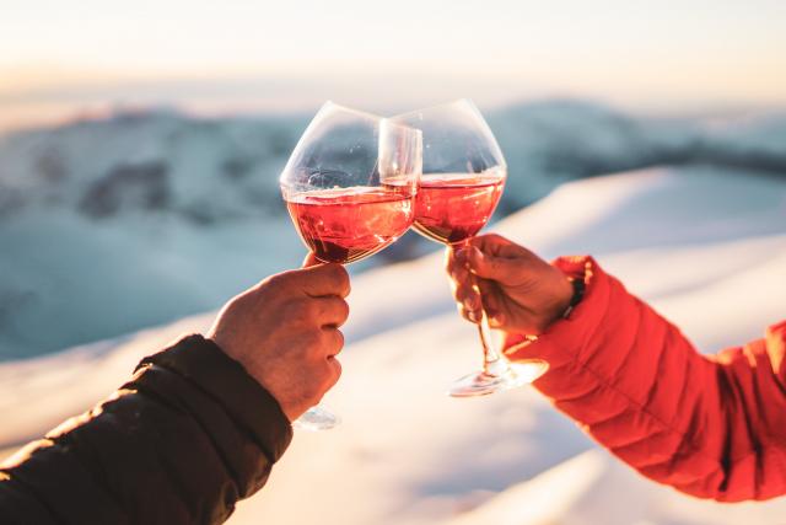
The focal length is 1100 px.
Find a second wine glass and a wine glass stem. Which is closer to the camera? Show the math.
Second wine glass: pixel (351, 193), depth: about 73.4 cm
Wine glass stem: pixel (488, 338), depth: about 88.7 cm
Comparison: 73.4 < 88.7
Answer: second wine glass
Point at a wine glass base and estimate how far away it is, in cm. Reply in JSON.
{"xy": [499, 380], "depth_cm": 86.8}
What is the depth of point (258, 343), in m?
0.649
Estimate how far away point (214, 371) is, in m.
0.626
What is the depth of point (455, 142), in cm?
82.9
